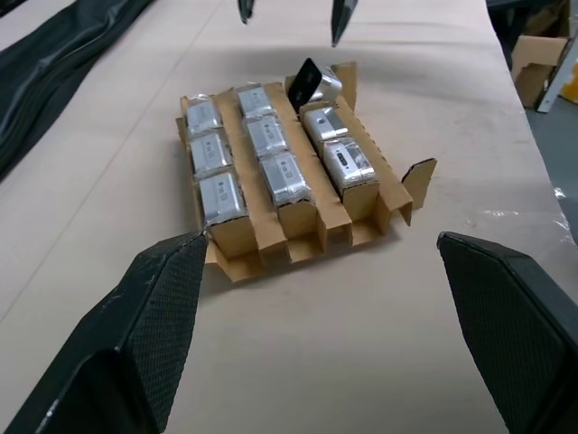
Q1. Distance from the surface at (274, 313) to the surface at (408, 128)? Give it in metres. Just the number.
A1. 0.209

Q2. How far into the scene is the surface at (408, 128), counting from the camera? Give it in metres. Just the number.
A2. 0.321

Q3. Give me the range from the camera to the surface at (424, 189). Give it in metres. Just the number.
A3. 0.253

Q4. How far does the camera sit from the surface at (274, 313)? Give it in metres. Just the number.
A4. 0.221

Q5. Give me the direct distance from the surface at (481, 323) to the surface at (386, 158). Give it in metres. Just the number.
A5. 0.238

